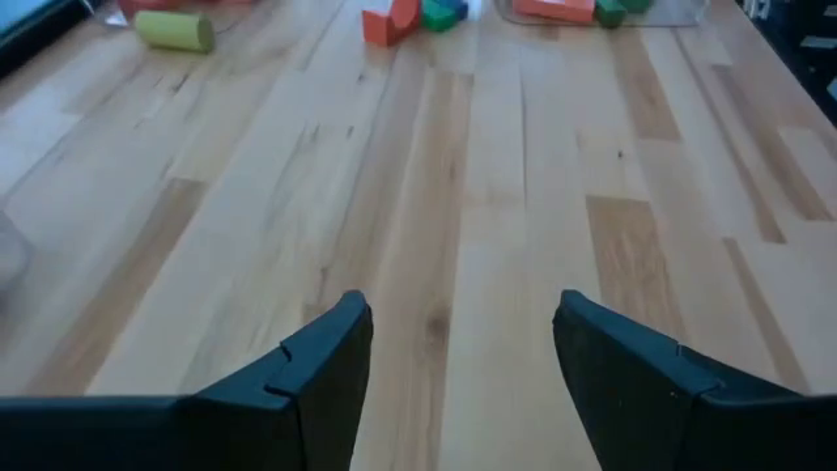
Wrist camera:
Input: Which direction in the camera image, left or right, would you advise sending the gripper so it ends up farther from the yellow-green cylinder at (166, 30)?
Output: right
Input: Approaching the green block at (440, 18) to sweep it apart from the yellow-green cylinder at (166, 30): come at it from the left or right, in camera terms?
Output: left
